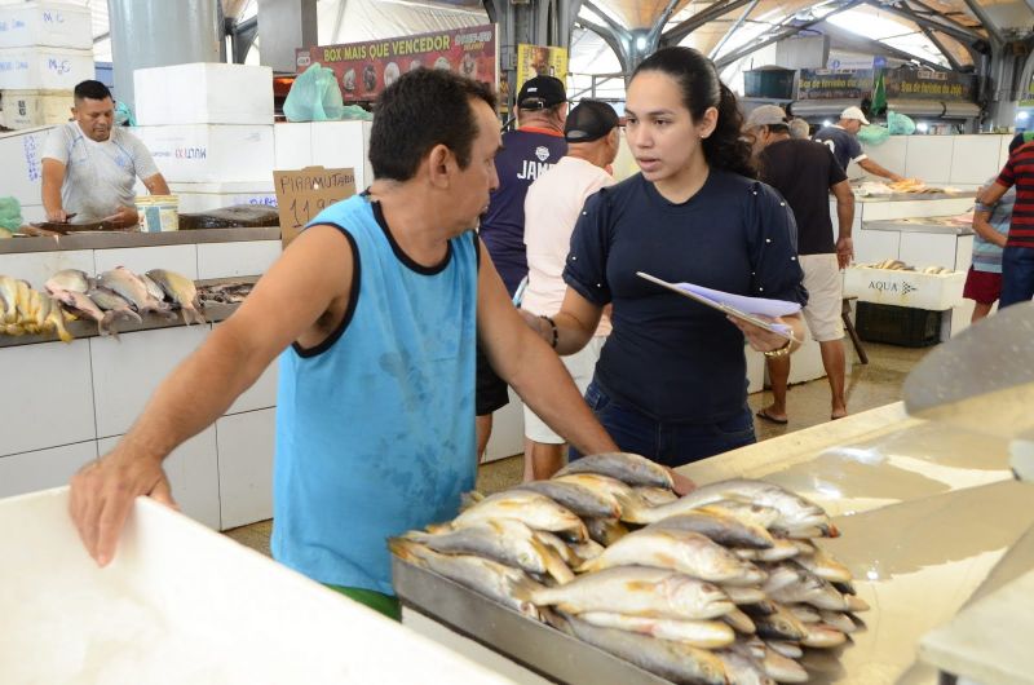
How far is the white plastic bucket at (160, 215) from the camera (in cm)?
503.5
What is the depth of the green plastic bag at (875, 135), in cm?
1131.2
